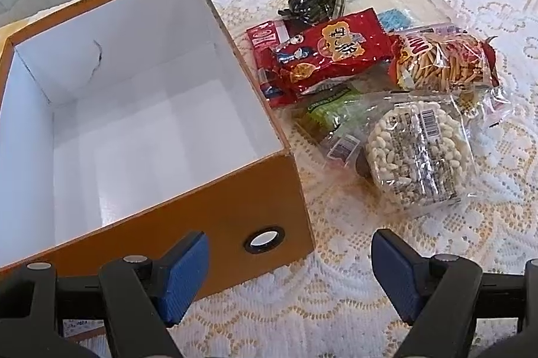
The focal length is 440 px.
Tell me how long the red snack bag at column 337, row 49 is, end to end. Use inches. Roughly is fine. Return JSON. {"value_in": 4}
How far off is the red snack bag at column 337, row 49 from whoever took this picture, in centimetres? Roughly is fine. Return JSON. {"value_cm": 39}
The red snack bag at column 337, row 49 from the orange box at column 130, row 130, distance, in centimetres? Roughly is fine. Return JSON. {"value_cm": 22}
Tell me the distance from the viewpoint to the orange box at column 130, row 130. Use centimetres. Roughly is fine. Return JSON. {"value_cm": 42}
